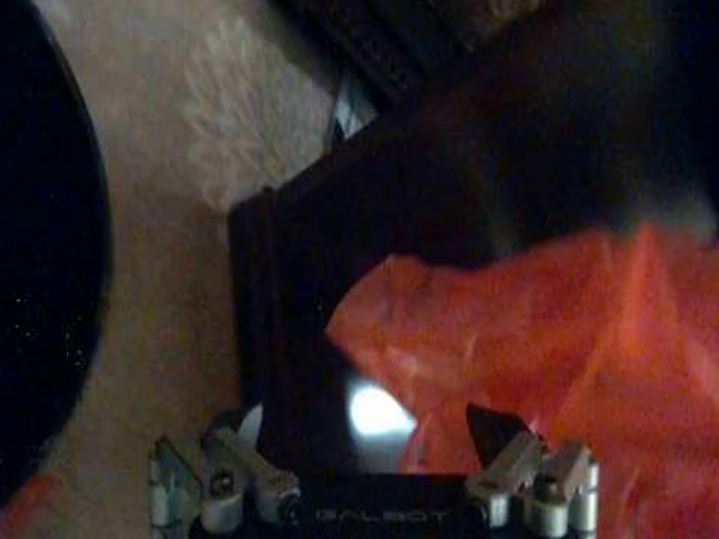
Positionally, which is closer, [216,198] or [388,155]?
[388,155]

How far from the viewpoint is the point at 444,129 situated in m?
0.531

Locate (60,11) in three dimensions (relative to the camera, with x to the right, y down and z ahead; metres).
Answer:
(-0.339, -0.219, 0.527)

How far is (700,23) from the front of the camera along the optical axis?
429mm

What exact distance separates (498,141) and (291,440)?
0.339m

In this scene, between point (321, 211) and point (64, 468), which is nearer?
point (64, 468)

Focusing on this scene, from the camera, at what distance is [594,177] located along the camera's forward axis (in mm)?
452

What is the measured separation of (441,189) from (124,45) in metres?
0.416

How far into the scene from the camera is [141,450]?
475 millimetres

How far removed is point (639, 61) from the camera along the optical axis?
17.65 inches

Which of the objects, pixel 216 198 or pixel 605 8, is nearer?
pixel 605 8

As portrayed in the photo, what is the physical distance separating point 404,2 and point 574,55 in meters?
0.541

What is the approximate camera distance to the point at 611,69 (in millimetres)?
459

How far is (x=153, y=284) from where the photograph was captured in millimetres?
541

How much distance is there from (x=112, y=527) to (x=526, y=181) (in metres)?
0.460

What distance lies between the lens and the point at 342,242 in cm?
57.8

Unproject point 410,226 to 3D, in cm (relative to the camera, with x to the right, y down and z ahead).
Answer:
(5.6, -3.6, 53.4)

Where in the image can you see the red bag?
(602, 389)
